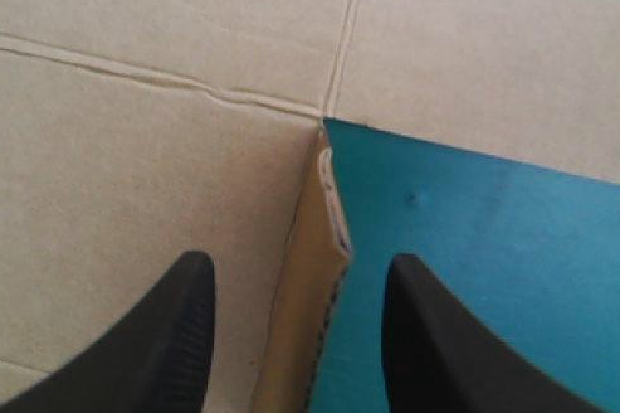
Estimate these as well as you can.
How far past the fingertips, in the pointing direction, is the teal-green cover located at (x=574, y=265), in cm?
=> 5.0
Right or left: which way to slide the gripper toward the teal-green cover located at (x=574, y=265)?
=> right
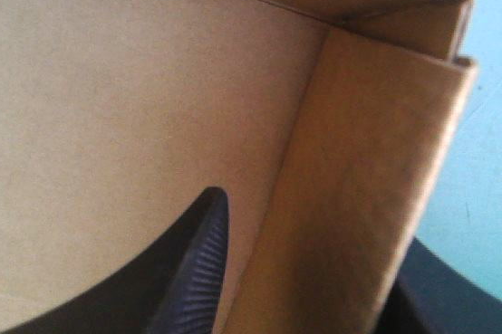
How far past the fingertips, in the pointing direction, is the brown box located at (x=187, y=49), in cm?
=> 6.8
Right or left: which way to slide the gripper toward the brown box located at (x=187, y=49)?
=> left
